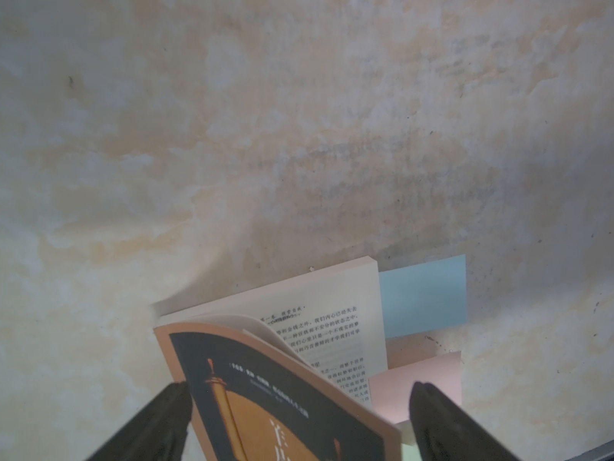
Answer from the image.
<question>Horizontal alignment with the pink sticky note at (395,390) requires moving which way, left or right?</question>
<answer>Right</answer>
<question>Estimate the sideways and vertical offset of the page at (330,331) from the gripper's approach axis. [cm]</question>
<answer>Right by 3.0 centimeters and down by 5.4 centimeters</answer>
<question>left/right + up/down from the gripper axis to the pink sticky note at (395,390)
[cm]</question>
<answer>Right by 9.0 centimeters and down by 11.7 centimeters</answer>
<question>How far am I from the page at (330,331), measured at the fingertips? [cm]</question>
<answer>9.9 centimeters</answer>
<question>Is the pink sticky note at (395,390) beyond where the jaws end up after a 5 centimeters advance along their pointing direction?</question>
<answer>Yes</answer>
